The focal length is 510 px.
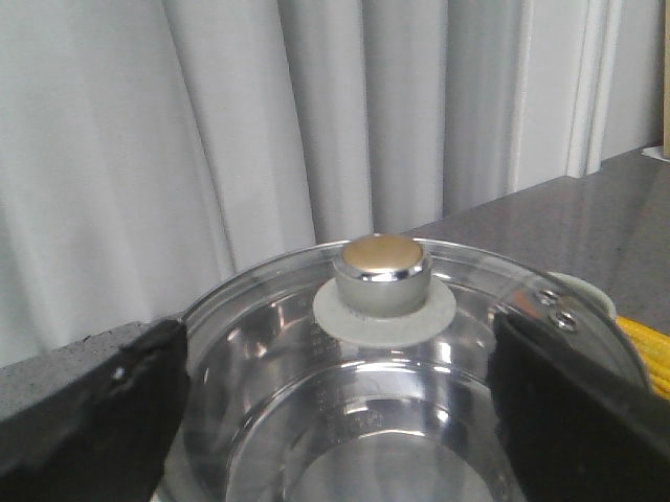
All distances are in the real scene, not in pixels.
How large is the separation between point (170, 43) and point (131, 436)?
481mm

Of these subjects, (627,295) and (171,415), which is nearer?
(171,415)

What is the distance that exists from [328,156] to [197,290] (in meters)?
0.23

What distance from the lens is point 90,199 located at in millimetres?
511

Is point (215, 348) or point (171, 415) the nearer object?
point (171, 415)

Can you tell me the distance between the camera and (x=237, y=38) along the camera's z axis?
0.53 m

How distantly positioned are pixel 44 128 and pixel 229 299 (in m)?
0.28

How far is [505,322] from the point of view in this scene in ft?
0.36

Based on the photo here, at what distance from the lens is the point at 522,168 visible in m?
0.78

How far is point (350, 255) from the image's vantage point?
0.23 metres

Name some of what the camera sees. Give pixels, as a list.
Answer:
- lid (315, 346)

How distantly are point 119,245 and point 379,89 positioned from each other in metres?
0.37

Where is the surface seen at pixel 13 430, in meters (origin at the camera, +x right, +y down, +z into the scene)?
(-0.040, 0.025, 0.064)

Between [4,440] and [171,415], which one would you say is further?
[171,415]

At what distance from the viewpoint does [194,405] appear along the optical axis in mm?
107

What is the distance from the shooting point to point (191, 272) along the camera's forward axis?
0.58 metres

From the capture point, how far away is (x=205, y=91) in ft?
1.77

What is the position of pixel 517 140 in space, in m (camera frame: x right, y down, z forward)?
(0.265, -0.131, 0.755)
